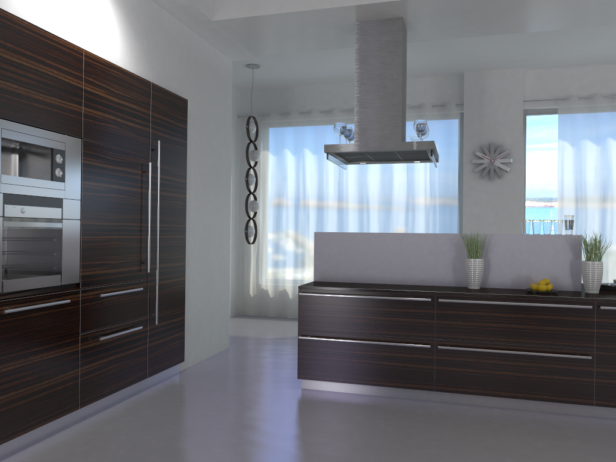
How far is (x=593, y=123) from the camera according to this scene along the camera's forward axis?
270 inches

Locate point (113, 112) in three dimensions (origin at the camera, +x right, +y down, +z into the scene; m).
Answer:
(-1.40, -0.86, 3.86)

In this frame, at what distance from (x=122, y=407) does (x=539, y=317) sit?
10.2ft

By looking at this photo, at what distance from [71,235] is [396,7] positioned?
3152 millimetres

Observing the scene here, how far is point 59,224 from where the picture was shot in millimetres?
3344

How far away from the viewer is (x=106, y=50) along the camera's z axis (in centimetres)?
387

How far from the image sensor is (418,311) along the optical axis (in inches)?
162

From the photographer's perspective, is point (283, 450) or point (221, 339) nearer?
point (283, 450)

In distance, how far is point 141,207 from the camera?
4.21 metres

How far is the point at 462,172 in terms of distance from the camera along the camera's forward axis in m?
7.48

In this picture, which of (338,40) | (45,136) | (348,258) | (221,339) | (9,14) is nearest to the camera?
(9,14)

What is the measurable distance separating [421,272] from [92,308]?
262cm

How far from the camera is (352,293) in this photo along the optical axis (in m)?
4.25

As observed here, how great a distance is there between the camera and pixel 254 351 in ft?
18.9

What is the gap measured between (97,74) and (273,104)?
466cm

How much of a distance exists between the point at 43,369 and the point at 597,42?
252 inches

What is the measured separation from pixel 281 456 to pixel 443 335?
1617 mm

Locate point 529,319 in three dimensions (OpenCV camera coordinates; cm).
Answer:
(161, 65, 389)

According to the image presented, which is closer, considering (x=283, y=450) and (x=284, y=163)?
(x=283, y=450)

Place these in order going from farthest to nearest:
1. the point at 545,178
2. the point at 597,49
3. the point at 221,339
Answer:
the point at 545,178
the point at 597,49
the point at 221,339

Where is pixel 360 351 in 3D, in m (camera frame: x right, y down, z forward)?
(0.42, 0.95, 4.23)

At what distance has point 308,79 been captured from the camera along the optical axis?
769 cm
